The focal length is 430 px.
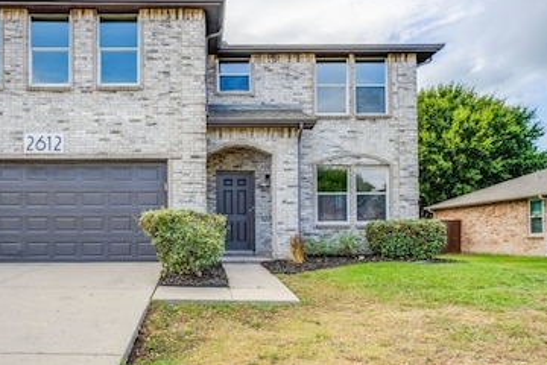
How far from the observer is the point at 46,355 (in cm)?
311

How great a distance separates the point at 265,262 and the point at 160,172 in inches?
130

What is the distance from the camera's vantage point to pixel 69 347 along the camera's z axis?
3325 millimetres

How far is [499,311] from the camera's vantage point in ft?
19.0

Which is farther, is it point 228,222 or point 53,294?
point 228,222

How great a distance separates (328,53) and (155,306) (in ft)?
33.2

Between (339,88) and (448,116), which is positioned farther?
(448,116)

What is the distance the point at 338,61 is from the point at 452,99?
58.4 ft

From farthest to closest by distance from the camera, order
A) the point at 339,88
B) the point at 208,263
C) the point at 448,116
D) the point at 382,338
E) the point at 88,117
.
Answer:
the point at 448,116 > the point at 339,88 > the point at 88,117 > the point at 208,263 > the point at 382,338

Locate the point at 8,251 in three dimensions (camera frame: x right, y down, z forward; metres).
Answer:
(-5.97, 1.54, 8.71)

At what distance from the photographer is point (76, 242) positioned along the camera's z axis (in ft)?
29.6

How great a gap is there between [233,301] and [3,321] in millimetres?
2765

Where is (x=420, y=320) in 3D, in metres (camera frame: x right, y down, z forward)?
(1.66, 1.61, 5.17)

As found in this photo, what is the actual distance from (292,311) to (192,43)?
23.0 feet

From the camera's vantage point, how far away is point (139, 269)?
26.4 ft

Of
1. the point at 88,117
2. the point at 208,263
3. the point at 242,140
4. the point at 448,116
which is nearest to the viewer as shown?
the point at 208,263

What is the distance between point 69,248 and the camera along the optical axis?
8.96 m

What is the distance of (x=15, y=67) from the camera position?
9186 mm

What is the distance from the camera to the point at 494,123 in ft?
91.1

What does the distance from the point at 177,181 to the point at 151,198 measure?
71 centimetres

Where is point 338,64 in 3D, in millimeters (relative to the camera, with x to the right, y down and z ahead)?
(1791, -3442, 13576)

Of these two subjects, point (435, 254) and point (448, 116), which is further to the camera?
point (448, 116)

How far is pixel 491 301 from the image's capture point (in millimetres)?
6342
